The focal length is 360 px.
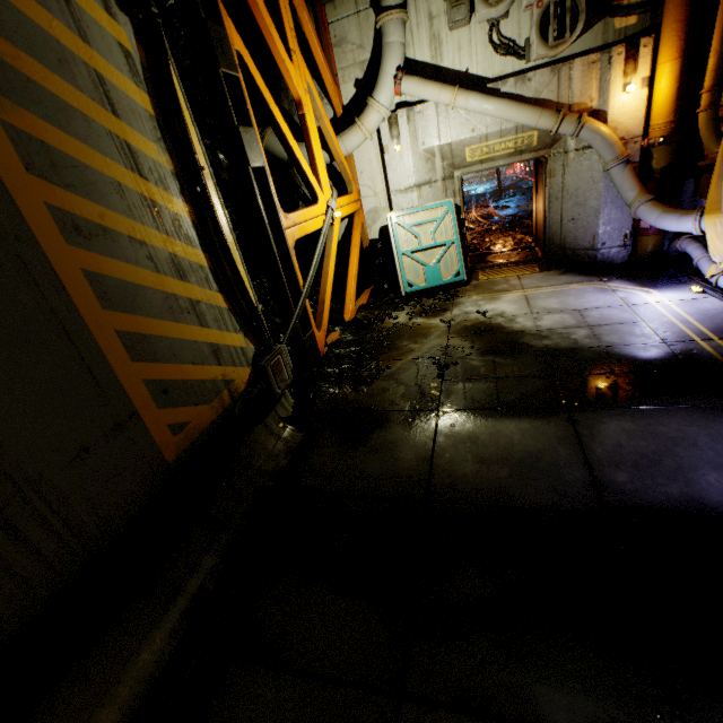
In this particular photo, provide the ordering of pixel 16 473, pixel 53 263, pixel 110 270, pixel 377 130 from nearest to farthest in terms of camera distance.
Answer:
pixel 16 473, pixel 53 263, pixel 110 270, pixel 377 130

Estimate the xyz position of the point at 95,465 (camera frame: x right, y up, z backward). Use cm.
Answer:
(-198, -78, -269)

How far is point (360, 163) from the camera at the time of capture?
9.02 meters

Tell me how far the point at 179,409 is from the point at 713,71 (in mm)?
9404

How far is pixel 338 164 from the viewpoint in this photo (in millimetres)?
8336

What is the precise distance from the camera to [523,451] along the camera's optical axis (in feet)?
12.5

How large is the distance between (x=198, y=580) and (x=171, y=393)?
1686 millimetres

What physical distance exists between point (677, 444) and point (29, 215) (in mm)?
5637

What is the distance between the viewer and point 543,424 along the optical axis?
13.5 ft

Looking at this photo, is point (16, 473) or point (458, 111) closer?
point (16, 473)

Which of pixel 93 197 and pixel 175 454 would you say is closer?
pixel 93 197

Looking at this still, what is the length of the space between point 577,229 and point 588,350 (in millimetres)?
4577

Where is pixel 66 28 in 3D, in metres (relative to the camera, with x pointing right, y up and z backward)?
(-2.19, 2.47, -2.68)

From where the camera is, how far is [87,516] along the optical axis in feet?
8.59

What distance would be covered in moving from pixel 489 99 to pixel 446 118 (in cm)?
94

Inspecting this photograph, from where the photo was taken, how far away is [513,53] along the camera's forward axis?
7.30 metres

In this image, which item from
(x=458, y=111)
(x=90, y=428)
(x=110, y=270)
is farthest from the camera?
(x=458, y=111)

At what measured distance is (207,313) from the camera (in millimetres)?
3875

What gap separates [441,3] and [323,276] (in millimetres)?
5977

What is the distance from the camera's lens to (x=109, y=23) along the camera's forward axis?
3.01 meters

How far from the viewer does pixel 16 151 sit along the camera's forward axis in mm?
2344

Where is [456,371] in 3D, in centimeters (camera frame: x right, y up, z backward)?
(146, -15, -554)
